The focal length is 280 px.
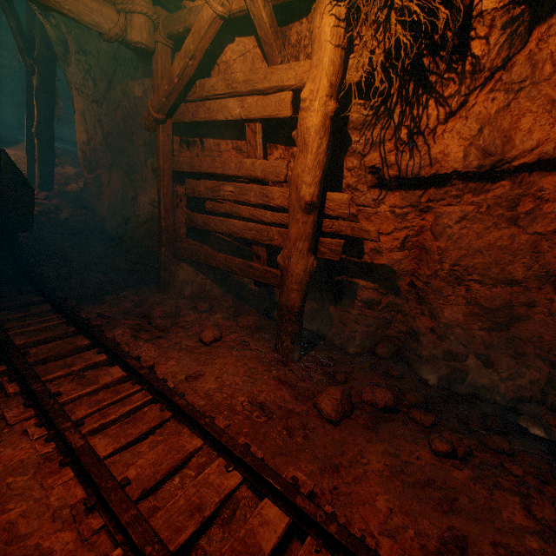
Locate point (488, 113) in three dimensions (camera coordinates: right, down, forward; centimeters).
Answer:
(184, -143, 242)

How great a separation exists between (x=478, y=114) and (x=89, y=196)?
324 inches

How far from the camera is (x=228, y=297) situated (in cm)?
475

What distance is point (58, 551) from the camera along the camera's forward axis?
145 cm

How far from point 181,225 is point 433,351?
4.29 m

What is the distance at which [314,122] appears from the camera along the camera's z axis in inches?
107

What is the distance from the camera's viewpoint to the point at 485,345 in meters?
3.12

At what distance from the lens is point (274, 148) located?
12.6 ft

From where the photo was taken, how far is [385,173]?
310cm

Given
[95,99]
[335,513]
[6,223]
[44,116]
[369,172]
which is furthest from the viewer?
[44,116]

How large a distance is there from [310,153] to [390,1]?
120 centimetres

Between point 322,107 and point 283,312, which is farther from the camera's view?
point 283,312

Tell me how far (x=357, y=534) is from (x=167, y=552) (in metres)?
1.09

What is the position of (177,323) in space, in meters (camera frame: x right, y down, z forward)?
(-1.52, 0.69, 4.22)

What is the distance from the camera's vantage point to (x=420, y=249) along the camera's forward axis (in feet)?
10.6

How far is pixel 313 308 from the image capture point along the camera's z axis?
4438 mm

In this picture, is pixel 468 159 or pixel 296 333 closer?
pixel 468 159

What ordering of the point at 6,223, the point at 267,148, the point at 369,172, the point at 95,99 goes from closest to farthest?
the point at 369,172, the point at 267,148, the point at 6,223, the point at 95,99

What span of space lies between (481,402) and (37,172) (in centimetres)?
997

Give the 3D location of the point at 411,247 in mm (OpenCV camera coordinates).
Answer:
(1563, -361, 3258)

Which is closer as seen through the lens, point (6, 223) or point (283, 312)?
point (283, 312)

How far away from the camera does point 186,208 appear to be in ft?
15.7

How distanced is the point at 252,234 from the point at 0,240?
4212 mm
